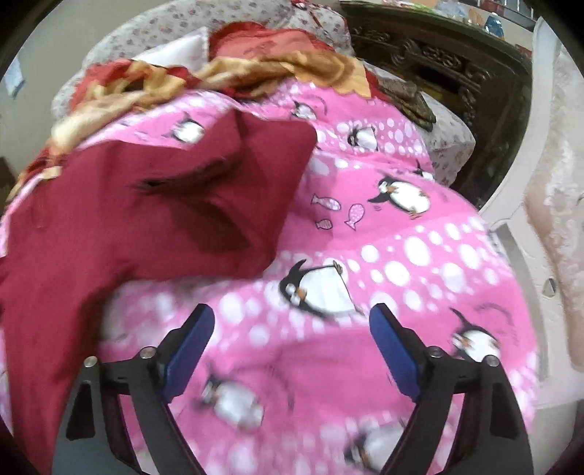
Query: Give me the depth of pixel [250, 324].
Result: 14.3 centimetres
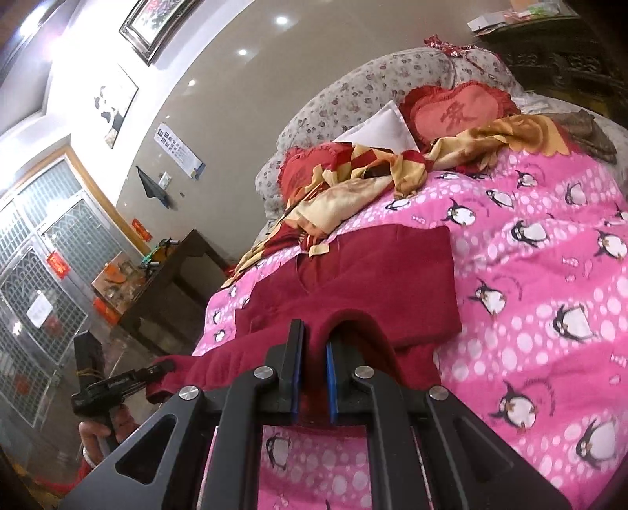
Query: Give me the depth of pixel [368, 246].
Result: 36.1 centimetres
